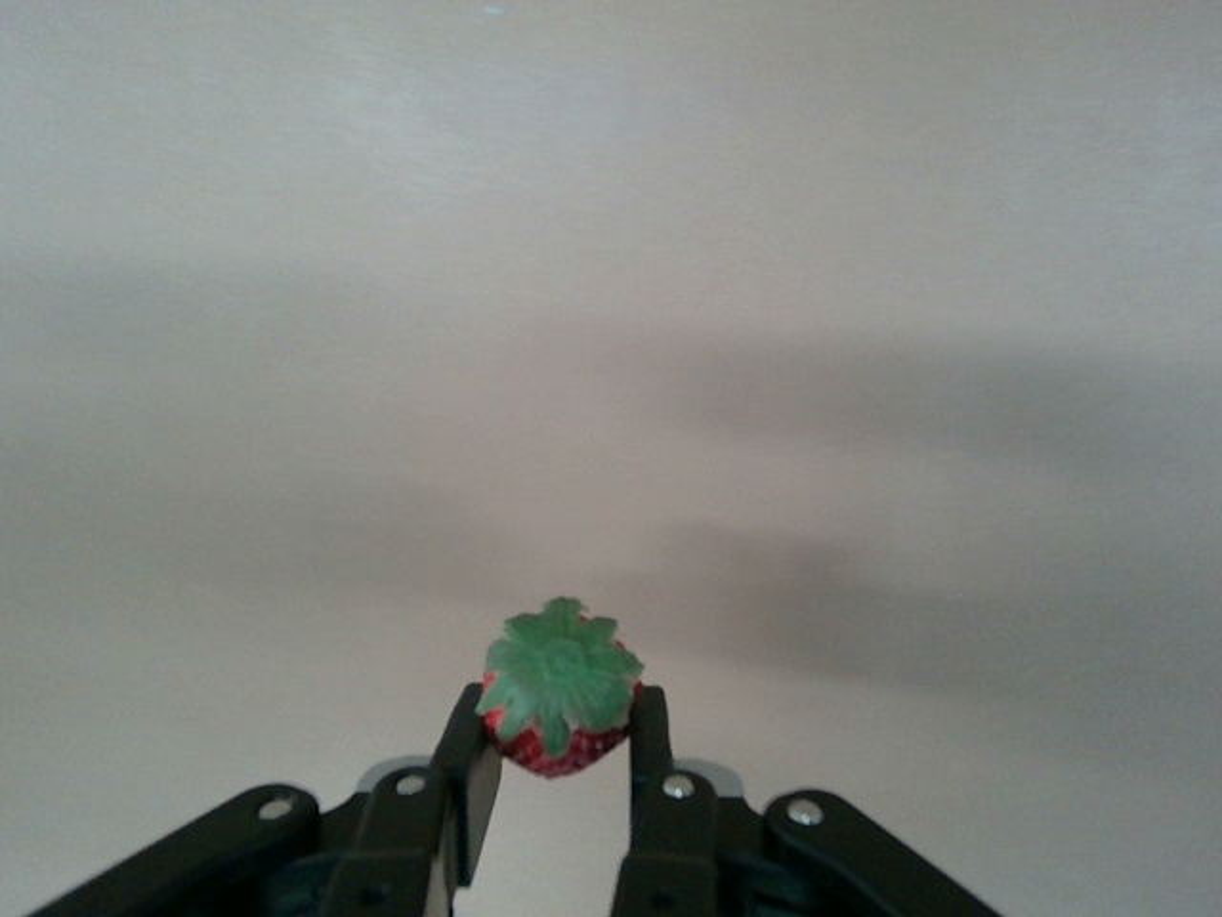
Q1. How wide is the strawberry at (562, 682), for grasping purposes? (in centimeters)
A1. I'd estimate 2.9 centimeters.

